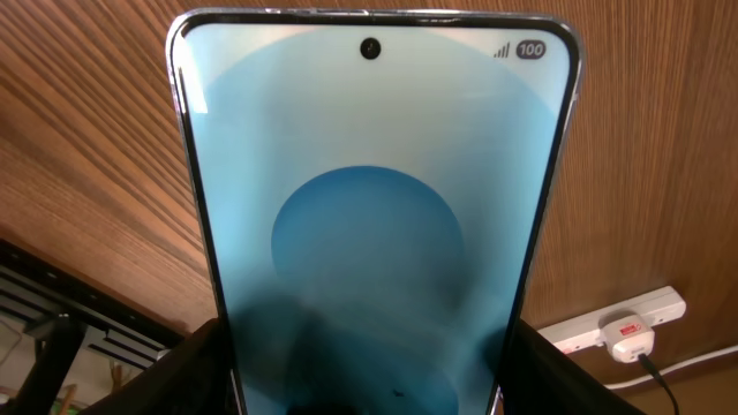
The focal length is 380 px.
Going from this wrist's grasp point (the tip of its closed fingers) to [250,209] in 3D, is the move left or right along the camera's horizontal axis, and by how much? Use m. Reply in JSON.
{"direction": "left", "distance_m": 0.025}

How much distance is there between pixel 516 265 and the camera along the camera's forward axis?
83mm

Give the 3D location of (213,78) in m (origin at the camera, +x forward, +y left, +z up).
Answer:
(0.070, 0.029, 0.024)

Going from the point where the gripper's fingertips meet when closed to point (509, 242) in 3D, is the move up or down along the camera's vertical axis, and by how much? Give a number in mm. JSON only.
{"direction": "up", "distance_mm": 26}

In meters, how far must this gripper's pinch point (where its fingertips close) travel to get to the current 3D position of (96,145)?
0.24

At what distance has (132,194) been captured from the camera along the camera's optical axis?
0.890ft

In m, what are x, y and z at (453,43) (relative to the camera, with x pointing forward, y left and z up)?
(0.066, -0.015, 0.029)

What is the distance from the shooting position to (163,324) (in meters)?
0.38

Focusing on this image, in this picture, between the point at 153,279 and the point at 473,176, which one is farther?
the point at 153,279

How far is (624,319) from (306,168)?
0.52 m

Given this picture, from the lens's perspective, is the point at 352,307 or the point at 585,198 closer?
the point at 352,307

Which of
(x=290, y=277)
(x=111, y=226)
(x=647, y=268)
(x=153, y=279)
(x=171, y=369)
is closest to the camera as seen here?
(x=171, y=369)

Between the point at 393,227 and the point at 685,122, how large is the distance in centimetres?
33.8

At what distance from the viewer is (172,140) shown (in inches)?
9.75

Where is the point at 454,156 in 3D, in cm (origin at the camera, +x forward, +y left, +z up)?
(7.5, -1.7, 1.0)

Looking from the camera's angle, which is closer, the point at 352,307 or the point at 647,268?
the point at 352,307

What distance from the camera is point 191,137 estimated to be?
0.244ft

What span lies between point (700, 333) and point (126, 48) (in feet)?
2.65

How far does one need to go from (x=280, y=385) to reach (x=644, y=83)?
0.31m

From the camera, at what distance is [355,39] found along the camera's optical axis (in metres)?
0.07

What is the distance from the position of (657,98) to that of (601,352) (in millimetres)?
447

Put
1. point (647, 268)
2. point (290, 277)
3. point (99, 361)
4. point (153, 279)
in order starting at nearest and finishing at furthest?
point (290, 277)
point (153, 279)
point (99, 361)
point (647, 268)

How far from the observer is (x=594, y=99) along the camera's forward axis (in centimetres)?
27.2

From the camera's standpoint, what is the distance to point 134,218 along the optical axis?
286 millimetres

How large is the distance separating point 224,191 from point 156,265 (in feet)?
0.96

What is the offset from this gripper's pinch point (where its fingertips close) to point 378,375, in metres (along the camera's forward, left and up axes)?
(0.001, -0.003, -0.009)

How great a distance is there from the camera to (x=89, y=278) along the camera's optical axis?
12.63 inches
